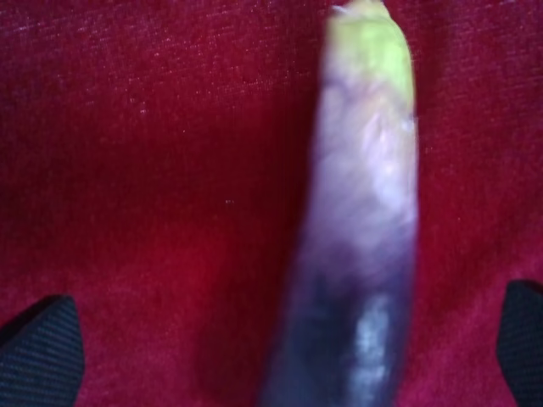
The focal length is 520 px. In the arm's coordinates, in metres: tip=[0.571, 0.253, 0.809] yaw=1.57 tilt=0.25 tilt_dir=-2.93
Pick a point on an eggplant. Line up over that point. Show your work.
Eggplant: at (365, 212)
Going straight down, the gripper lands at: (293, 252)
Error right in the picture ~ 0.024 m
Error up in the picture ~ 0.017 m
Picture right, in the arm's axes = (cos(yaw), sin(yaw)) = (cos(1.57), sin(1.57)) = (0.001, 1.000)
Picture up, in the arm's axes = (-sin(yaw), cos(yaw)) = (-1.000, 0.001)
Move = error right * picture right + error up * picture up = 0.024 * (0.001, 1.000) + 0.017 * (-1.000, 0.001) = (-0.017, 0.024) m
Target = tip + move = (0.571, 0.253) + (-0.017, 0.024) = (0.554, 0.277) m
Distance to move = sqrt((-0.017)**2 + 0.024**2) = 0.029 m
Lined up before moving (within 0.02 m)? 0.029 >= 0.02, so no
